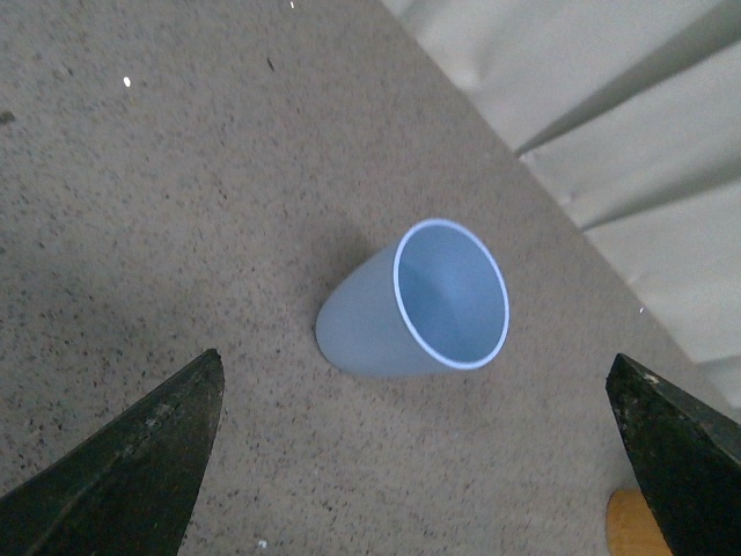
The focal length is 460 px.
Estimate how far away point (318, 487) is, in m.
0.272
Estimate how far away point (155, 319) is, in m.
0.247
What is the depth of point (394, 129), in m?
0.409
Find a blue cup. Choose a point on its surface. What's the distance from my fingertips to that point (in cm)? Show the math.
Where the fingertips would meet: pixel (417, 368), depth ≈ 10.2 cm
Blue cup: pixel (423, 307), depth ≈ 29.5 cm
Ahead = object depth - fingertip depth = 29.5 - 10.2 = 19.3 cm
Right of the fingertips ≈ 2.3 cm
Down from the fingertips ≈ -0.4 cm
Straight-line distance = √(ahead² + right² + down²) = √(19.3² + 2.3² + (-0.4)²) = 19.4 cm
